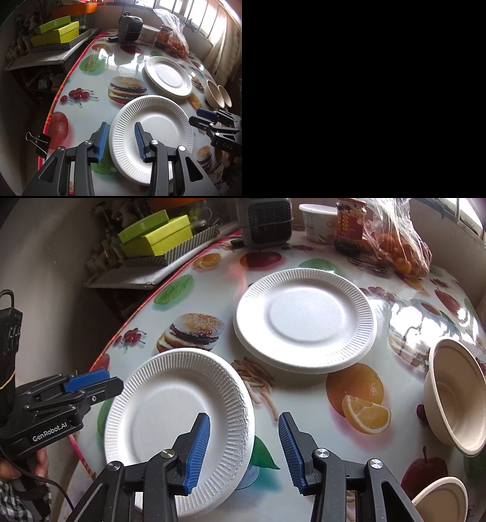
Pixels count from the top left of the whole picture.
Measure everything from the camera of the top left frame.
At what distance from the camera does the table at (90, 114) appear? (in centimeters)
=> roughly 17.1 centimeters
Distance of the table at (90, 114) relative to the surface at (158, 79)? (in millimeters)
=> roughly 197 millimeters
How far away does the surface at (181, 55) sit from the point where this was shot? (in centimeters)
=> roughly 39.2 centimeters
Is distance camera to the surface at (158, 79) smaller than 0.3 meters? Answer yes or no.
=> yes
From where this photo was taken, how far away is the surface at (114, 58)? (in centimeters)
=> roughly 27.5 centimeters
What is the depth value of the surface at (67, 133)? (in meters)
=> roughly 0.144 meters
